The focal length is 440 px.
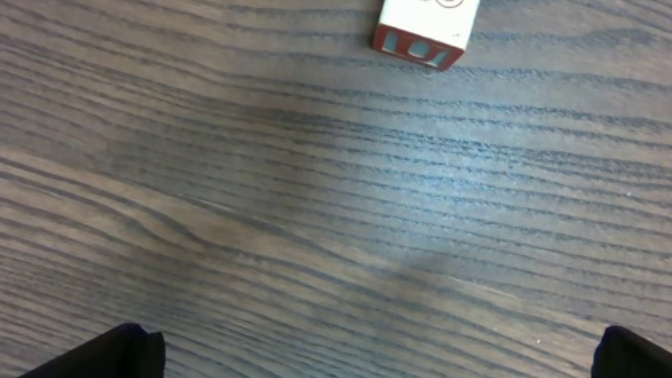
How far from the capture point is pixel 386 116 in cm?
17.1

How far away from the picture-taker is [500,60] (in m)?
0.170

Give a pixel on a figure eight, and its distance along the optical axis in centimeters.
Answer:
[430,6], 13.9 centimeters

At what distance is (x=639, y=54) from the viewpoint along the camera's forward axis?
0.553 feet

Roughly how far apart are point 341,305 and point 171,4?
134 millimetres

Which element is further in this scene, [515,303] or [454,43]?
[515,303]

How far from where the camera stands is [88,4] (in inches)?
6.74

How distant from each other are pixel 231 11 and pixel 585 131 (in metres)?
0.148

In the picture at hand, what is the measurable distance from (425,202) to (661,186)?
0.099 m

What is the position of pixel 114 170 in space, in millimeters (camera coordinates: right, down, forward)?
(-85, -7, 172)

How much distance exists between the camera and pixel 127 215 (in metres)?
0.172

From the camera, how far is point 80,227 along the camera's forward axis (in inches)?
6.80

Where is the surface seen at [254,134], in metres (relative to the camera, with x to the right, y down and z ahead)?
(-0.031, -0.021, 0.171)

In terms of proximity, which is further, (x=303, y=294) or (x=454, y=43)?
(x=303, y=294)

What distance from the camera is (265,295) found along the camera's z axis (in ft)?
0.565

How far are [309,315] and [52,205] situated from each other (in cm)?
10.8

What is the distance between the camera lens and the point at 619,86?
16.9cm
